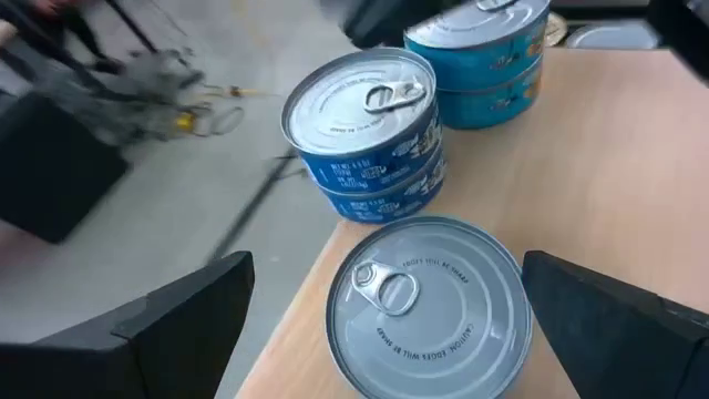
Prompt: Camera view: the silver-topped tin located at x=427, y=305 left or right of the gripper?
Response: Right.

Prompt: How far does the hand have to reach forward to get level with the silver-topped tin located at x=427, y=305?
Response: 1.1 inches.

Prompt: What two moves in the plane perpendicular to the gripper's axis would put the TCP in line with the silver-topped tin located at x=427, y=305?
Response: 0.7 inches to the right; 1.4 inches down.

